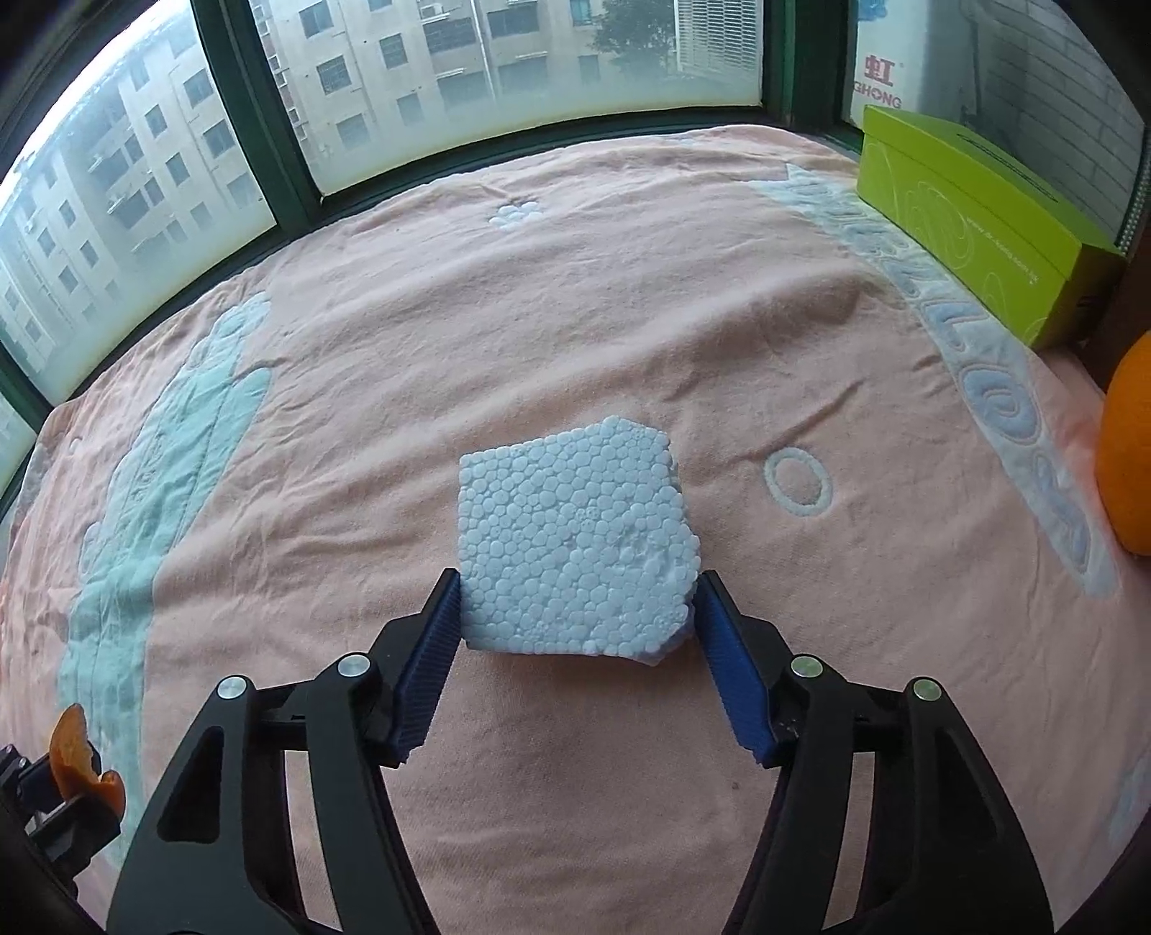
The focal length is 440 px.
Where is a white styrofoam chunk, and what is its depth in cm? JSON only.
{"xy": [575, 546], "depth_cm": 11.0}
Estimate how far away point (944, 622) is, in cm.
10.5
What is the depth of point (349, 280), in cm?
26.6
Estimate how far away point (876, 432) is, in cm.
14.9
